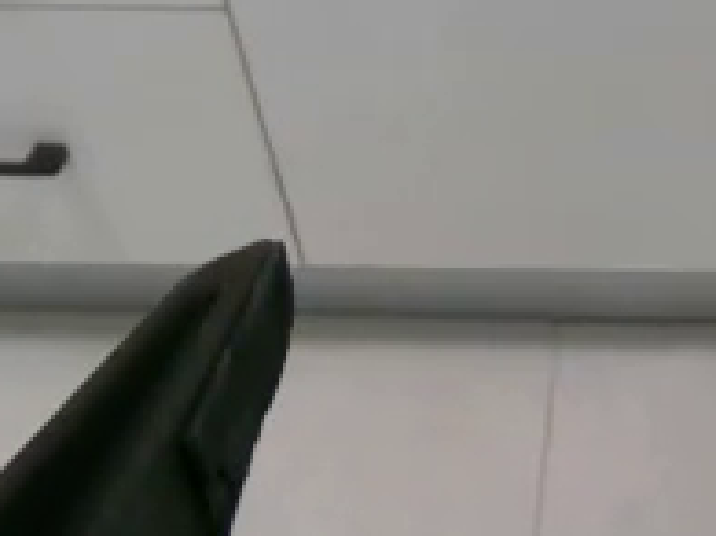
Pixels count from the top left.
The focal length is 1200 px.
Need depth of the spot at (398, 12) from the camera. (in cm) Leave out the unit.
=> 72.9
Which has the larger distance to the camera, the spot at (457, 332) or the spot at (644, 207)?
=> spot at (457, 332)
what is distance of the spot at (424, 167) to the camera
(in cm) Leave out the unit.
=> 80.4
Tell me which of the spot at (512, 1) and the spot at (192, 122) sits nearer to the lens.
=> spot at (512, 1)
Give me the range from the camera to the spot at (475, 482). (in cm) Leave out the unit.
=> 85.3
how far between the spot at (512, 1) and the spot at (457, 332)
(in cm) Leave out the unit.
=> 31.9
